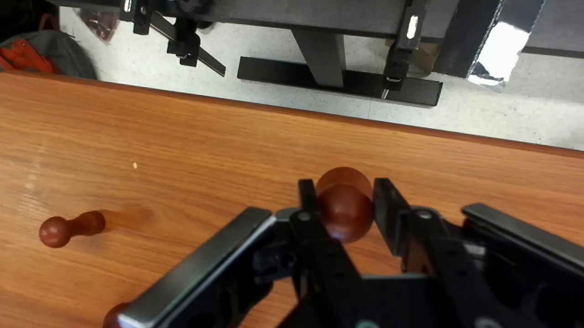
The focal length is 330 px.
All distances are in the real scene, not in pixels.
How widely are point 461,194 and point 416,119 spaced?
31.06 inches

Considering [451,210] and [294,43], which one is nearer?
[451,210]

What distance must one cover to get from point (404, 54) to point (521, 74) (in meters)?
0.884

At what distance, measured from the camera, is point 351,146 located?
0.301 m

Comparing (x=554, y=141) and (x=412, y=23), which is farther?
(x=554, y=141)

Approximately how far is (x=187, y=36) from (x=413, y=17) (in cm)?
28.2

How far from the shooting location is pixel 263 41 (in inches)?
43.08

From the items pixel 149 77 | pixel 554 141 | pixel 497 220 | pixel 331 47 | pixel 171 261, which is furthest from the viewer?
pixel 149 77

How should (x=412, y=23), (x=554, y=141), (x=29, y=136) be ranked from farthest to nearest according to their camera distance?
(x=554, y=141) > (x=29, y=136) > (x=412, y=23)

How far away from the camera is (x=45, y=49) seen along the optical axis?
1084mm

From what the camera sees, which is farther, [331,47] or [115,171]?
[331,47]

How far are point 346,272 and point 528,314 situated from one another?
0.176 feet

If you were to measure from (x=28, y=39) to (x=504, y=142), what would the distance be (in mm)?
1329

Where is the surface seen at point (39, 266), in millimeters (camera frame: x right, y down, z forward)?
(-275, 111, 366)

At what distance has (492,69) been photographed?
295 mm

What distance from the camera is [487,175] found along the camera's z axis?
281mm

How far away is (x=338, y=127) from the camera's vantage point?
303 mm

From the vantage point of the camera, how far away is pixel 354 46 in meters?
1.038

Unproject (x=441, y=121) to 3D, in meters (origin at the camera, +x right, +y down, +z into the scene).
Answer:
(0.450, -0.131, 1.006)

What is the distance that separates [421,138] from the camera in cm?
29.0

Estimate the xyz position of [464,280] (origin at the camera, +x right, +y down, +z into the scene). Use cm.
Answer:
(4.4, 3.0, 8.5)

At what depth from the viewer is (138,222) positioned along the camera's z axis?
342mm

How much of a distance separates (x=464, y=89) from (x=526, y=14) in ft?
2.531
